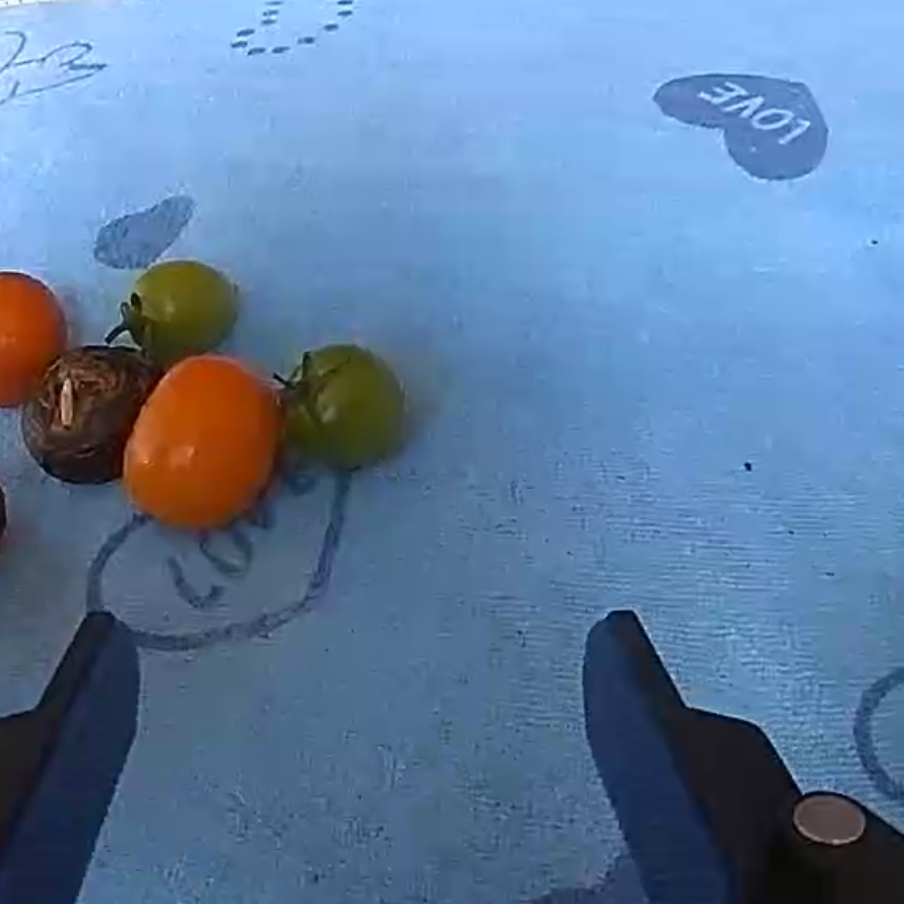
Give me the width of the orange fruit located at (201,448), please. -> About 3.4 centimetres.
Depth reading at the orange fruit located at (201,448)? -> Estimated at 21.9 centimetres.
